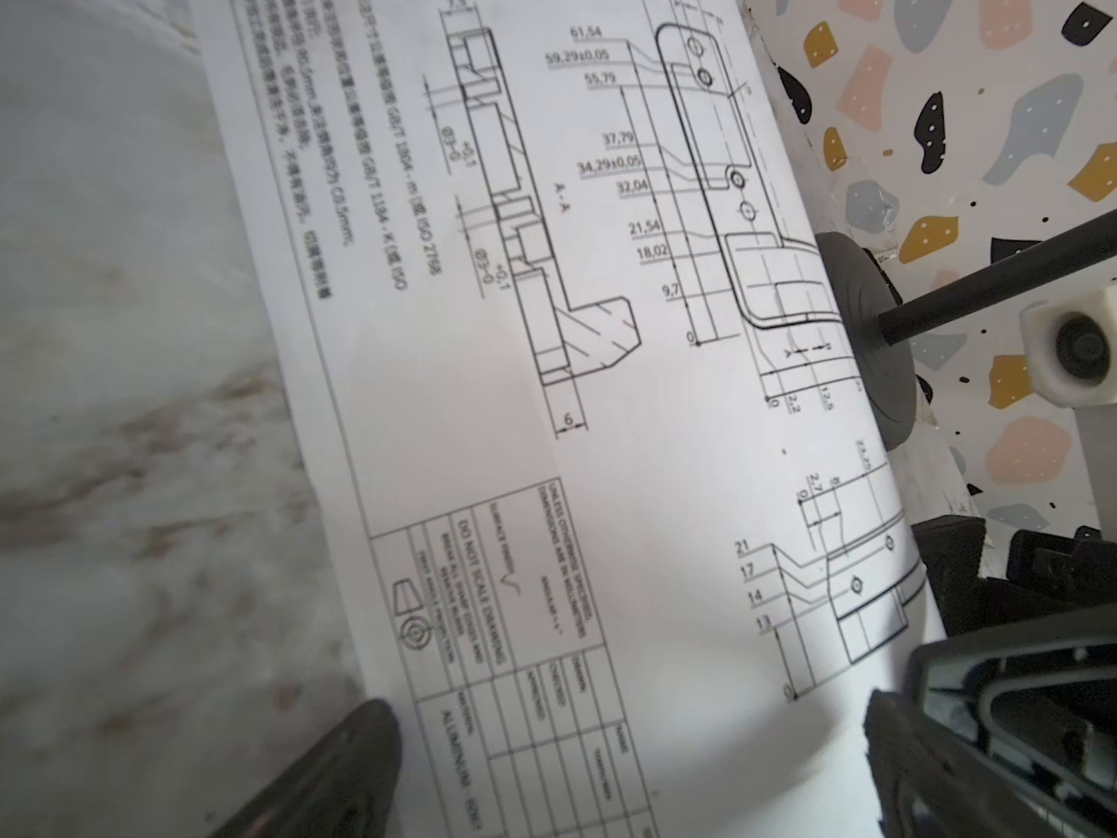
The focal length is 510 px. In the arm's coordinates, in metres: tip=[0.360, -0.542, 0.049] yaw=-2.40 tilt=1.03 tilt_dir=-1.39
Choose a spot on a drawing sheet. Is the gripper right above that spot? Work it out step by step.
Drawing sheet: at (632, 575)
Spot straight below the gripper: (605, 729)
Gap right in the image ≈ 0.000 m
Gap up in the image ≈ 0.025 m
Image right, in the arm's axes = (cos(yaw), sin(yaw)) = (cos(-2.40), sin(-2.40)) = (-0.737, -0.675)
Image up, in the arm's axes = (-sin(yaw), cos(yaw)) = (0.675, -0.737)
Move = gap right × image right + gap up × image up = 0.000 × (-0.737, -0.675) + 0.025 × (0.675, -0.737) = (0.017, -0.018) m
Target = tip + move = (0.360, -0.542) + (0.017, -0.018) = (0.377, -0.560) m
Distance to move = √(0.017² + (-0.018)²) = 0.025 m
Lined up (within 0.02 m)? 0.025 ≥ 0.02, so no
